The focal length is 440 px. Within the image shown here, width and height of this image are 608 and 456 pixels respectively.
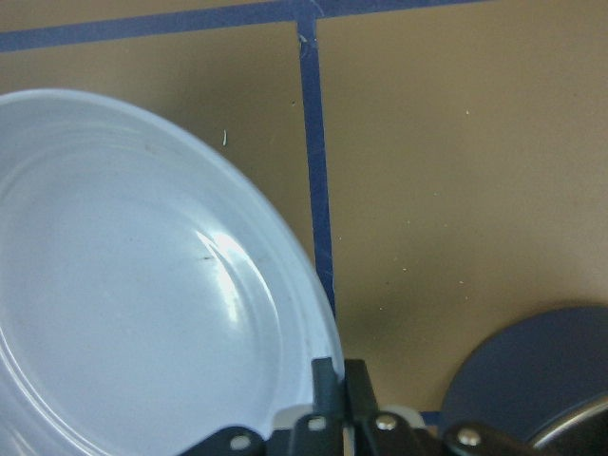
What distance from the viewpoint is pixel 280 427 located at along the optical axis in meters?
0.121

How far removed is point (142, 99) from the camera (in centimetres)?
23.8

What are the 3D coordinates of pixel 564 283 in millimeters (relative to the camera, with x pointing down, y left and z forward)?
(31, -144, 246)

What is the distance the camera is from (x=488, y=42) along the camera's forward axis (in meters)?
0.220

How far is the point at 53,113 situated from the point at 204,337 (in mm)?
106

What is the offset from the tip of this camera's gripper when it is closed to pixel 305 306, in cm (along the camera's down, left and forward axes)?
(-2.6, 1.2, 1.5)

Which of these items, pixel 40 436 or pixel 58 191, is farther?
pixel 40 436

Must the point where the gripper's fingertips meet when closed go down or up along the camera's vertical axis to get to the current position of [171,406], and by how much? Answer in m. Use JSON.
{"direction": "down", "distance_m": 0.023}

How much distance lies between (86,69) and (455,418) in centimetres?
27.1

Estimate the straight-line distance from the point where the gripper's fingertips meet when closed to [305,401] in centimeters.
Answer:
3.0

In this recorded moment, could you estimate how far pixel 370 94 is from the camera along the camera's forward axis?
23.0cm

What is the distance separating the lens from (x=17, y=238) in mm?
186

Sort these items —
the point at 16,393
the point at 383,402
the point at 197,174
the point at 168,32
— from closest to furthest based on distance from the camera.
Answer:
1. the point at 197,174
2. the point at 16,393
3. the point at 168,32
4. the point at 383,402

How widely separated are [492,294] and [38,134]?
23.5 cm

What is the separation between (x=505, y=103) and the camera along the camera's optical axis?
226 mm

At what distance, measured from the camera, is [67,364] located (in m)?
0.201

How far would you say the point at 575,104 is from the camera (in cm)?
22.4

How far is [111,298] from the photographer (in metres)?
0.191

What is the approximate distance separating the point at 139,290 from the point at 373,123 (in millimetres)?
142

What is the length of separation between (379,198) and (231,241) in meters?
0.096

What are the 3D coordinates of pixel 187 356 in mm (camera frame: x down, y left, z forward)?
(57, 52, 194)

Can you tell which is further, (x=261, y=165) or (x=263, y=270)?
(x=261, y=165)

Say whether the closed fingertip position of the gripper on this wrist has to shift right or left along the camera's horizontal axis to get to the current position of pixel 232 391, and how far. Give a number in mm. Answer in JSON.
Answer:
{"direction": "left", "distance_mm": 44}

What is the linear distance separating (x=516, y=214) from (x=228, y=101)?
166mm

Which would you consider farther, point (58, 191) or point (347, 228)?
point (347, 228)

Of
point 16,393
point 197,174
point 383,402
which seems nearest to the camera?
point 197,174

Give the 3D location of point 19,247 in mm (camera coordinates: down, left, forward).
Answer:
(8, 121, 187)
